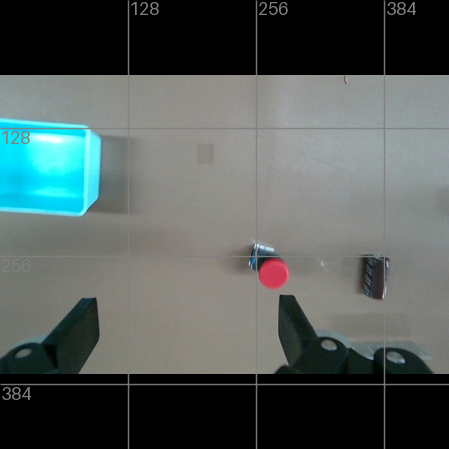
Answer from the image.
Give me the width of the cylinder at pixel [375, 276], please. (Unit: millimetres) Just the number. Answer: 38
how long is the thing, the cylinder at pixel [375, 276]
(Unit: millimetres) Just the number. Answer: 68
